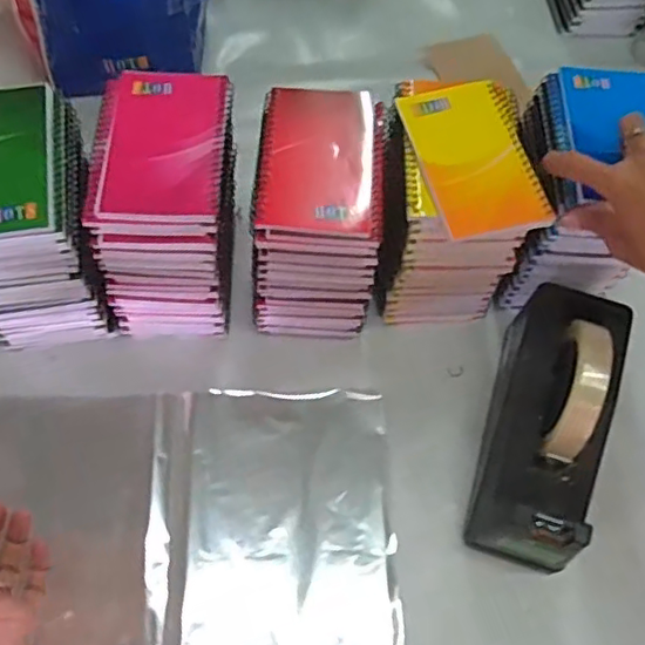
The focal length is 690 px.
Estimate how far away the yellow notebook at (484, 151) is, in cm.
52.9
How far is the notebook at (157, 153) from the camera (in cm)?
50.0
